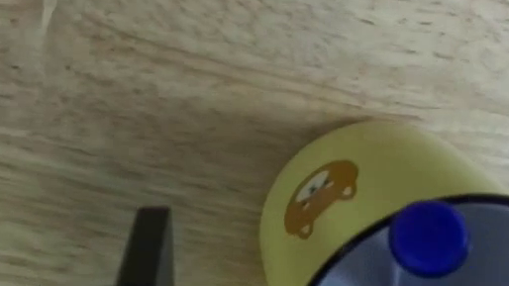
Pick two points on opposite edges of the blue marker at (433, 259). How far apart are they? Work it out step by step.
Physical size ≈ 1.7 cm
Edges: (395, 261), (465, 258)
Size in pixels = sqrt((465 - 395)^2 + (261 - 258)^2) = 70 px
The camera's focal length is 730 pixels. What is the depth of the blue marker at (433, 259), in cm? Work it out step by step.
Distance = focal length * physical size / size in pixels = 730 * 1.7 / 70 = 17.7 cm
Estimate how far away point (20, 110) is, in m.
0.254
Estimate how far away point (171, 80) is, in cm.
25.7
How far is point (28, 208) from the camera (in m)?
0.267
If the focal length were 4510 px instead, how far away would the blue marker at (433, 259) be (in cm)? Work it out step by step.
Distance = focal length * physical size / size in pixels = 4510 * 1.7 / 70 = 109.5 cm
